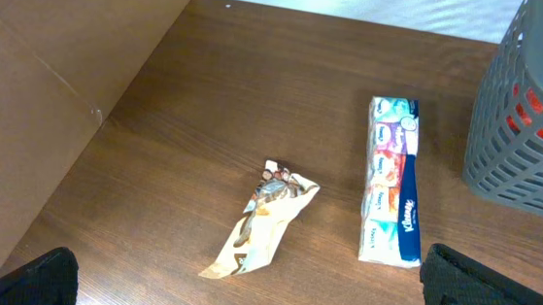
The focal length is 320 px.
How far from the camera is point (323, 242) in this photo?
49.5 centimetres

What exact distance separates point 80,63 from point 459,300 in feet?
2.21

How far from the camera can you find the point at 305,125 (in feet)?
1.95

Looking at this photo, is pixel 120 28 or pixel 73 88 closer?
pixel 73 88

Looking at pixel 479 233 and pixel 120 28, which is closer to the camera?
pixel 479 233

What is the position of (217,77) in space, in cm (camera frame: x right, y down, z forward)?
(-11.8, -16.2, 68.0)

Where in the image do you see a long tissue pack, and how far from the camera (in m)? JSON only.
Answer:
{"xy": [390, 183], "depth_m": 0.464}

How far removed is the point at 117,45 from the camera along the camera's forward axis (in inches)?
25.30

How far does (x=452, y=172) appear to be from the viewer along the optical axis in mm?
519

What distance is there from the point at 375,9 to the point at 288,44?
19.5cm

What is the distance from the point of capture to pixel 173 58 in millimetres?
723

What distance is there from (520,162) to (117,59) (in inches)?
27.77

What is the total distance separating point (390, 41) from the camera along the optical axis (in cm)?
66.0

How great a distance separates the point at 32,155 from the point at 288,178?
449 mm

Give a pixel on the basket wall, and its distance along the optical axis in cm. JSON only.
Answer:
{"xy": [526, 105], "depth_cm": 30.5}

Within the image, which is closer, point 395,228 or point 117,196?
point 395,228

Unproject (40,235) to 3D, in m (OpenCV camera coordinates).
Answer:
(-0.422, 0.152, 0.561)

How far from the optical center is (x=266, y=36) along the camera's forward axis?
715 millimetres

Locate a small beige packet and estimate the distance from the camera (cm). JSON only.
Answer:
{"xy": [262, 217], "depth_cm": 46.4}

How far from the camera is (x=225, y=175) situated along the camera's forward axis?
0.57 m
